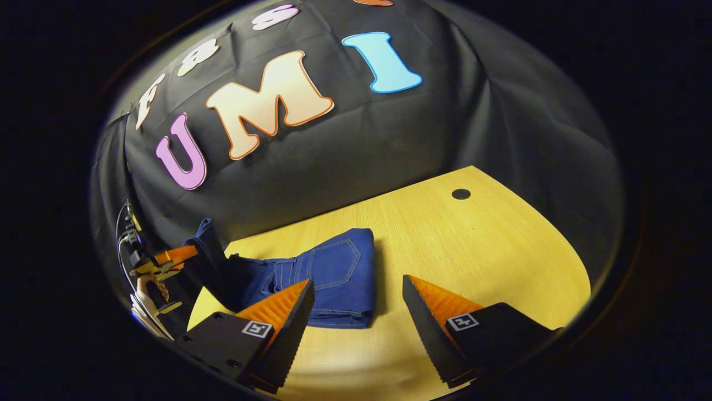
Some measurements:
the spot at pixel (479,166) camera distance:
55cm
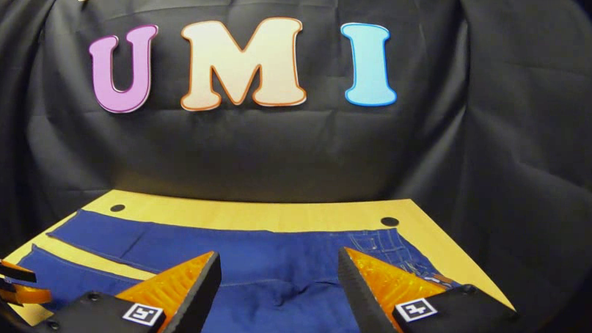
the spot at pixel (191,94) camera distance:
65cm
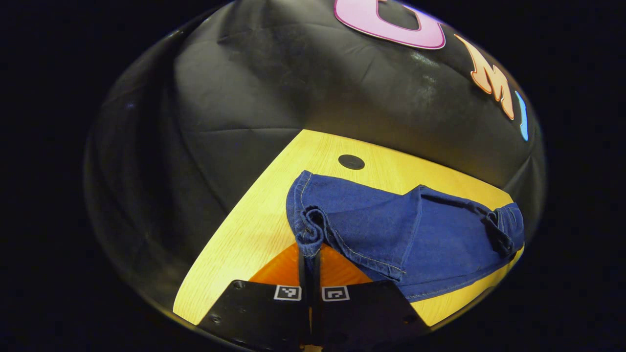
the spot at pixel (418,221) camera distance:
18cm
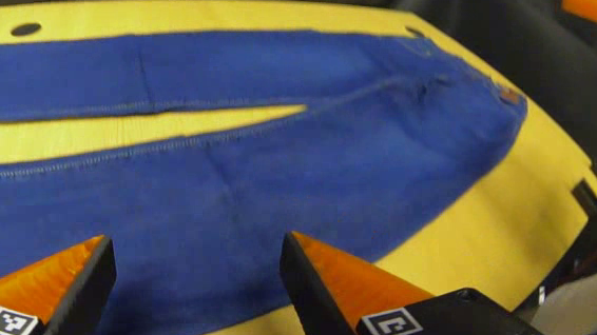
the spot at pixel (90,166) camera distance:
23cm
